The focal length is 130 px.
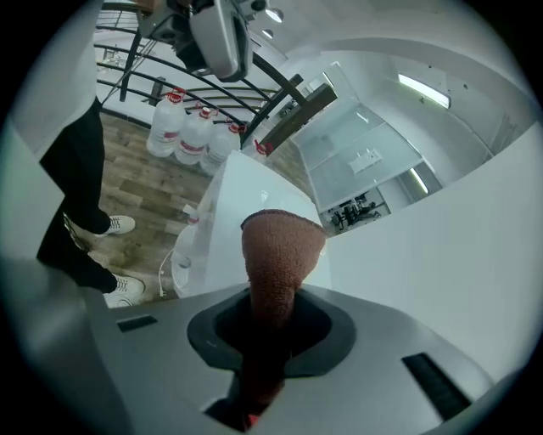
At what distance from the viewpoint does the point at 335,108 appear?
273.6 cm

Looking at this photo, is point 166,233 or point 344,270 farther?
point 166,233

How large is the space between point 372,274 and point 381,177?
247.5 cm

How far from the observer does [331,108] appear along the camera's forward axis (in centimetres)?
276.7

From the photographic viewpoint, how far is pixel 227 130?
2.913 feet

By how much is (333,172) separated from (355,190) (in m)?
0.723

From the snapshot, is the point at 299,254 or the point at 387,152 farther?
the point at 387,152

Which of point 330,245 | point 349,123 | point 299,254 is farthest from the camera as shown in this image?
point 349,123

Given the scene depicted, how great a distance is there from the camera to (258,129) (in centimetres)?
249.1

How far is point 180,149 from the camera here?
2.970ft

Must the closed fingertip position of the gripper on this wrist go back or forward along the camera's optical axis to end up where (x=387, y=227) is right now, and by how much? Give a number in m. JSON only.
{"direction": "forward", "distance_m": 0.222}

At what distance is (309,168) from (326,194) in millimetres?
1020

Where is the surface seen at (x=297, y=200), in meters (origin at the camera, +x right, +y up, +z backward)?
(0.051, 0.041, -0.281)

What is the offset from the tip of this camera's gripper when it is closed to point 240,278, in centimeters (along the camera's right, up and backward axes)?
(-3.1, -1.4, -2.9)

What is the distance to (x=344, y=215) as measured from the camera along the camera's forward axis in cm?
324.9

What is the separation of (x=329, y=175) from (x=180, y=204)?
2880 mm

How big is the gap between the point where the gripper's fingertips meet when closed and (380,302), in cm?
41.5

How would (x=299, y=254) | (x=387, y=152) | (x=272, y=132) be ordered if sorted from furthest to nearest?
(x=387, y=152) → (x=272, y=132) → (x=299, y=254)

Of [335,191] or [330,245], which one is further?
[335,191]

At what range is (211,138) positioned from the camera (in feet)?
2.969

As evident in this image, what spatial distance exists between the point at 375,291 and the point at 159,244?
1256 millimetres

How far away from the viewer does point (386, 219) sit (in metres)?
0.335

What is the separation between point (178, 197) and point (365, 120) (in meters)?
4.026

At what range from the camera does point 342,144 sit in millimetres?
2663

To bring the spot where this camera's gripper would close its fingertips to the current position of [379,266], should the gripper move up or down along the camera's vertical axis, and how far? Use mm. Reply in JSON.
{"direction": "down", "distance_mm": 93}

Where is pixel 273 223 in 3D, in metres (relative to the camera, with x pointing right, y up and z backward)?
(0.000, -0.003, -0.082)

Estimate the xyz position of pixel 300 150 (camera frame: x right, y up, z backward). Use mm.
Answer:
(826, 2122, -3696)
